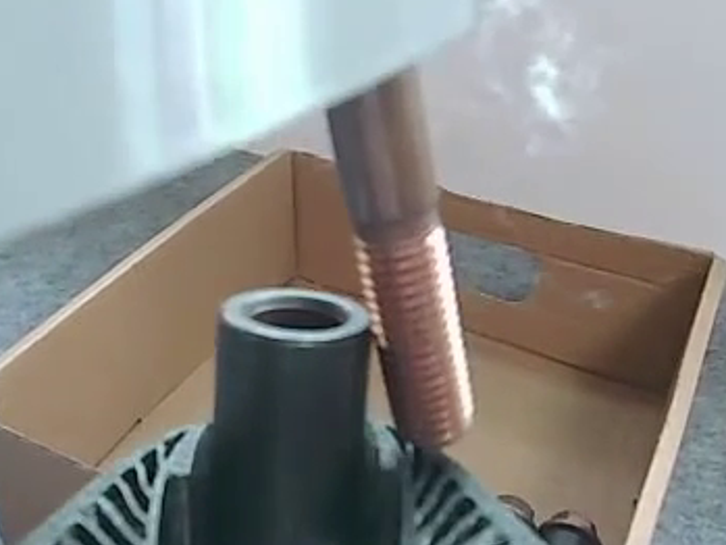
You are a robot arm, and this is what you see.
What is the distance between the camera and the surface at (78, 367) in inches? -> Somewhere near 11.8 inches.
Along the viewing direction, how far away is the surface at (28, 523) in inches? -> I'd estimate 11.2 inches.
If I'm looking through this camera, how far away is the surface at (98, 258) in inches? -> Depth: 18.4 inches.
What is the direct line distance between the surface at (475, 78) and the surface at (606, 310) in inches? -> I get 5.9 inches.
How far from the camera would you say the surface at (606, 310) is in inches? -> That's 14.8 inches.
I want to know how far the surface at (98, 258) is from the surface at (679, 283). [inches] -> Somewhere around 10.8 inches.
